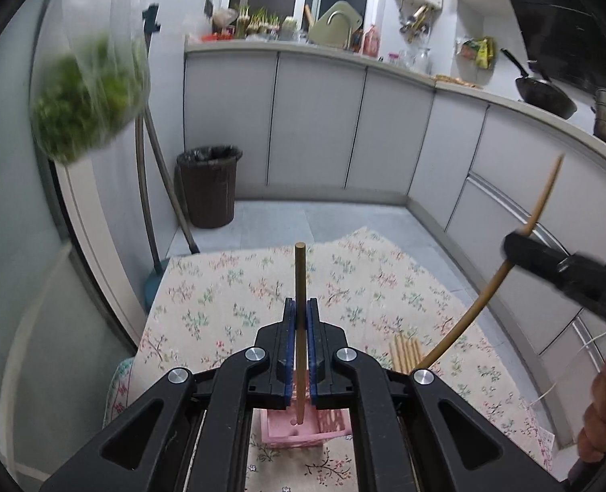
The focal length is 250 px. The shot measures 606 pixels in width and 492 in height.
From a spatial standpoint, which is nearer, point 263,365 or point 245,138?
point 263,365

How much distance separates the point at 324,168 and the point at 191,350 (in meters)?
1.065

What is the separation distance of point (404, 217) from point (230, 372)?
1.386 m

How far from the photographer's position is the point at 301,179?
120.6 cm

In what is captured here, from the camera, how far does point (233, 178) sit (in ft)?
3.129

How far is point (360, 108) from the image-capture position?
101.5 cm

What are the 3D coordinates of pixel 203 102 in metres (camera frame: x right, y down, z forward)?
(-0.432, -0.626, 0.882)

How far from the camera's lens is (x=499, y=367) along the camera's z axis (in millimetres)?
299

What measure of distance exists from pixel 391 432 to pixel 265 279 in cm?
39.6

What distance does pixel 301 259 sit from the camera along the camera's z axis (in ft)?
0.422

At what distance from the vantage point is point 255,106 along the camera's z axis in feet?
3.097

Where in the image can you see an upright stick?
(299, 280)

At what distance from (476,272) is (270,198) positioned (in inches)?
41.28

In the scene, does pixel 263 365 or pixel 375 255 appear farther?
pixel 375 255

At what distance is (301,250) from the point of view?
12.8 cm

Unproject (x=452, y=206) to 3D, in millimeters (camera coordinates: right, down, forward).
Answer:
(698, -187, 998)

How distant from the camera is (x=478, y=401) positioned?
0.854 ft

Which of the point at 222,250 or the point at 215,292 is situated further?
the point at 222,250
